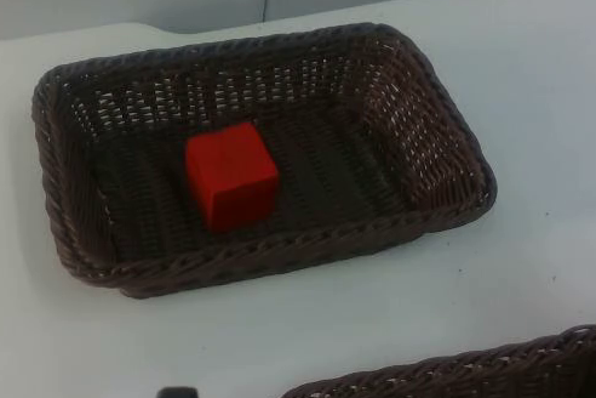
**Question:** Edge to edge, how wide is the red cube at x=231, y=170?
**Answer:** ~6.0cm

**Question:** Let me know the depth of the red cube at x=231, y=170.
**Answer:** ~49.2cm

